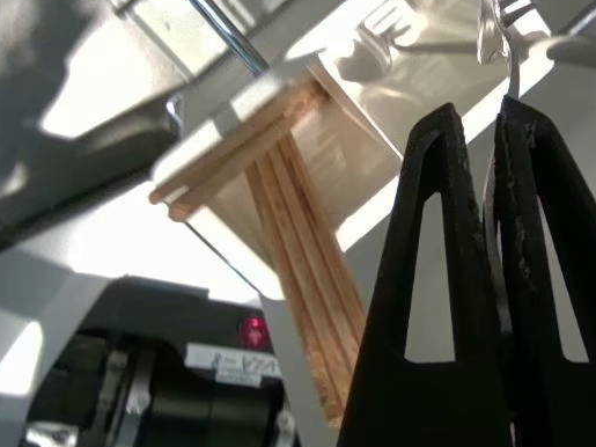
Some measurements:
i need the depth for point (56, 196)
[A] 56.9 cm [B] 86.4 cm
[B]
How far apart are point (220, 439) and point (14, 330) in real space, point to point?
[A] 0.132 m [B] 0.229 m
[B]
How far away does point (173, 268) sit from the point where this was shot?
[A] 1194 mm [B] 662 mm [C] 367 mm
[B]
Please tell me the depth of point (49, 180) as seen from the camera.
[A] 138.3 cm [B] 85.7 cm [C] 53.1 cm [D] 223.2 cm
[B]
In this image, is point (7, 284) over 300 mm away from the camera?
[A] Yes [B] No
[A]
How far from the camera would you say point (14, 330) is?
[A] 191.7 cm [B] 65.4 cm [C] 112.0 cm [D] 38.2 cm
[B]
